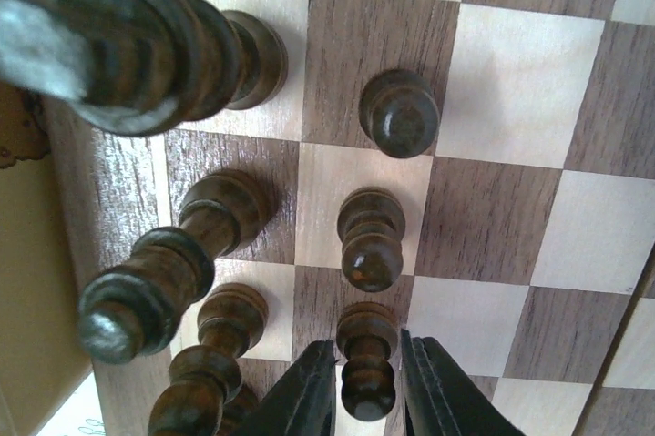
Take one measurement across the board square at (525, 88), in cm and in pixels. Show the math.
Real span ≈ 2.9 cm
Endpoints: (449, 77), (582, 97)
Apparent span = √((582 − 449)² + (97 − 77)²) = 134 px
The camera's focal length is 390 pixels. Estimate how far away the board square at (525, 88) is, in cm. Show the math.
Distance from the camera = focal length × real span / apparent span = 390 × 2.9 / 134 = 8.4 cm
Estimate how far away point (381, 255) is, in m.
0.068
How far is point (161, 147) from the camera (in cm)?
8.6
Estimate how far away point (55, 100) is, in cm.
8.2
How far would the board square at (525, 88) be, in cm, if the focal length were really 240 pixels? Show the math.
Distance from the camera = focal length × real span / apparent span = 240 × 2.9 / 134 = 5.2 cm
